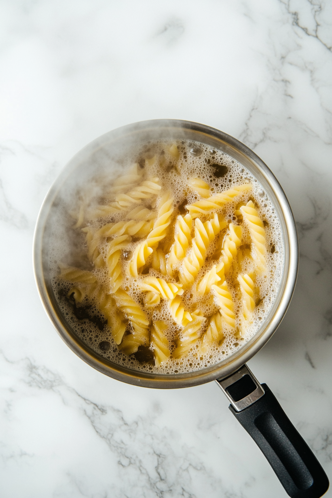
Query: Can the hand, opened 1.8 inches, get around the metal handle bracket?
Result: Yes.
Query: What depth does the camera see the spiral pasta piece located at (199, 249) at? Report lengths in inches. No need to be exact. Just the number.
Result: 14
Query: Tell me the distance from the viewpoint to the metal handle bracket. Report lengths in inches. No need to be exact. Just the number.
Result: 12
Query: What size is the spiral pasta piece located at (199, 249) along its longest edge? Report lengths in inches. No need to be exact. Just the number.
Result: 2
